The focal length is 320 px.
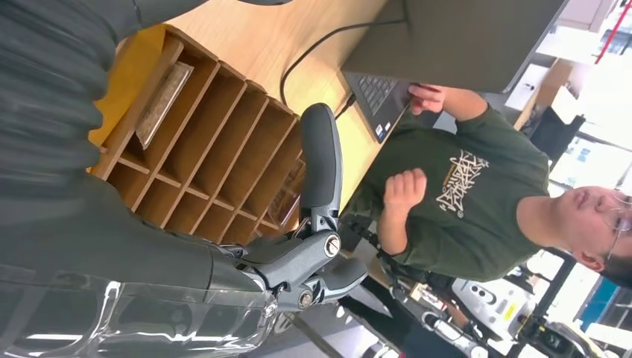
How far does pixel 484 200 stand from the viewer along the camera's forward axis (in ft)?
2.434

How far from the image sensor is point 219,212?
0.285 m

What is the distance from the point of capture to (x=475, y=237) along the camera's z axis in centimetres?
73.9

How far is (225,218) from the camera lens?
28.3cm

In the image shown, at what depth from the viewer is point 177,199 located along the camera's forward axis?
0.813ft
